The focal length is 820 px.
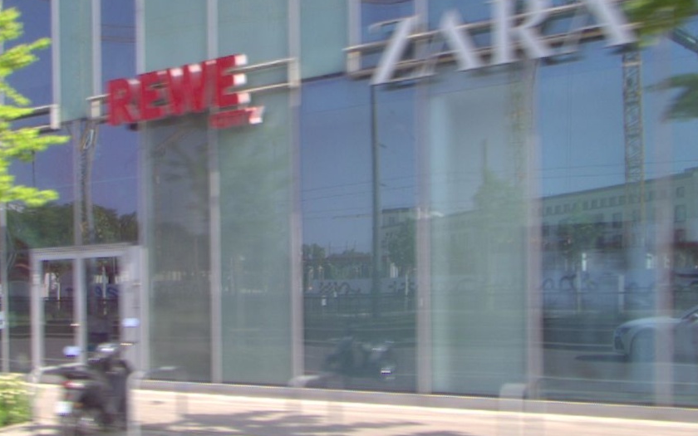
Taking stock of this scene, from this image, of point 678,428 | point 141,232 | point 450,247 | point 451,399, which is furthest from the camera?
point 141,232

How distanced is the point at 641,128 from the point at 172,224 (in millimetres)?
7260

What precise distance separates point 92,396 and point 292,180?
15.6 feet

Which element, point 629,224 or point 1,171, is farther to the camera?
point 1,171

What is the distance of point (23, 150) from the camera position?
1183 centimetres

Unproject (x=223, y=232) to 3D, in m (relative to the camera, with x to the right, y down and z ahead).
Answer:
(-2.01, 0.21, 12.89)

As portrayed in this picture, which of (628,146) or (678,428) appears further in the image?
(628,146)

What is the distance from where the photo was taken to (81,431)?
841 centimetres

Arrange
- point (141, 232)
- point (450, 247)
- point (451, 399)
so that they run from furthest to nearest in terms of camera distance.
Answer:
point (141, 232) > point (450, 247) > point (451, 399)

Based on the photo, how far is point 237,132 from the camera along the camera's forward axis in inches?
508

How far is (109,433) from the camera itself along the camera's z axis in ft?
31.9

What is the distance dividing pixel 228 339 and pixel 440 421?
412cm

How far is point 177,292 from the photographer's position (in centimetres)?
1335

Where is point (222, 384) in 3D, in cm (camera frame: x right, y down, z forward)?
(-199, 252, 1258)

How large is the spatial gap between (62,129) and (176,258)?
3463 millimetres

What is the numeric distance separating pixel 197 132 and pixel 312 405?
480cm

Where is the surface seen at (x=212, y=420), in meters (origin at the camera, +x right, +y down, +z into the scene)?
(-1.79, 2.54, 10.35)

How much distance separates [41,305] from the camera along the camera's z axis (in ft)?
47.9

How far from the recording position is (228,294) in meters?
12.7

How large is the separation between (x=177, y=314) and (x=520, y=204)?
226 inches

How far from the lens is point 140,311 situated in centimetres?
1352

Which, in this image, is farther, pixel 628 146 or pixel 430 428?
pixel 628 146

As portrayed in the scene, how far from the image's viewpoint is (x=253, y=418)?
412 inches
